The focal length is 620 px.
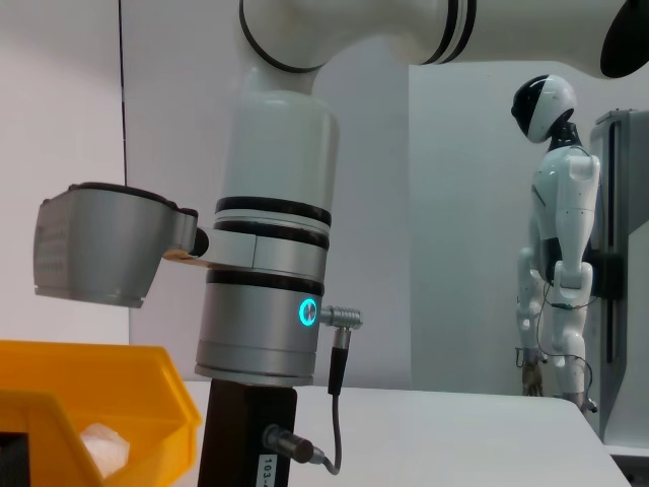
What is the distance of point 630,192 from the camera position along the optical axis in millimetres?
1875

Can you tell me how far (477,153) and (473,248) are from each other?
409 millimetres

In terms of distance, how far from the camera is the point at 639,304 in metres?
1.88

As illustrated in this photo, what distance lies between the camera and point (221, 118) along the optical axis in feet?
2.82

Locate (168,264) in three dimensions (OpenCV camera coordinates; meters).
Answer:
(-0.211, 0.026, 0.874)

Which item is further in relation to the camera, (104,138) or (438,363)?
(438,363)

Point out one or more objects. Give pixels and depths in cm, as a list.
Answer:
- white paper ball (102, 446): 49.7 cm

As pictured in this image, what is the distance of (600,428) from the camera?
1928 mm

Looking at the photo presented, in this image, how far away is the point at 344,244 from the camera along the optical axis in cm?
84.8

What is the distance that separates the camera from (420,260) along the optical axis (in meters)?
2.74

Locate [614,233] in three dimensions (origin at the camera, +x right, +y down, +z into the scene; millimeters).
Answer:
(904, -38, 1906)

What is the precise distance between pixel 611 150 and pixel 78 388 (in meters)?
1.82

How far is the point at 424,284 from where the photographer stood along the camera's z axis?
273.9 cm

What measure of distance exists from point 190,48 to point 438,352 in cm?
215.1

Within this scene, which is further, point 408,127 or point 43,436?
point 408,127

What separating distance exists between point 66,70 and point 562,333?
4.899 ft

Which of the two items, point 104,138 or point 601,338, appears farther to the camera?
point 601,338

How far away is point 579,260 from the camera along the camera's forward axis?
1759 millimetres
